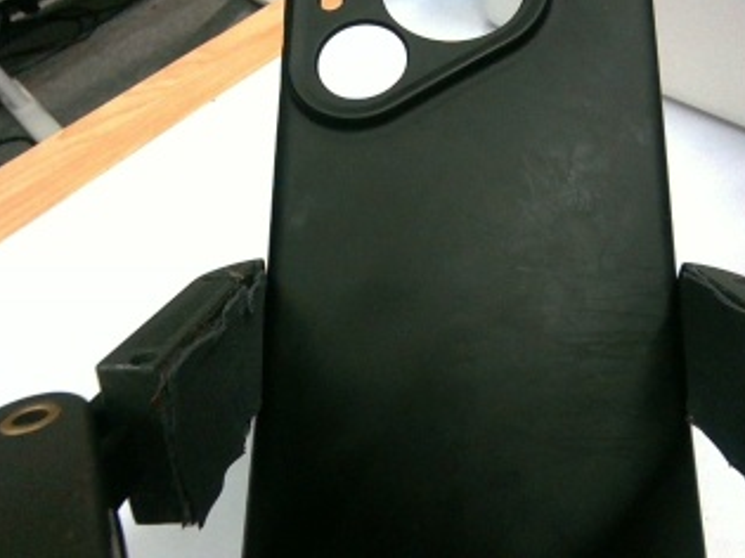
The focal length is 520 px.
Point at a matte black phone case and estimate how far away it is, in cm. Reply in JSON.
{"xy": [474, 429], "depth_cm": 8.0}
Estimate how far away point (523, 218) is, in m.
0.086
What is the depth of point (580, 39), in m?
0.093
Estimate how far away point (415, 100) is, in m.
0.089
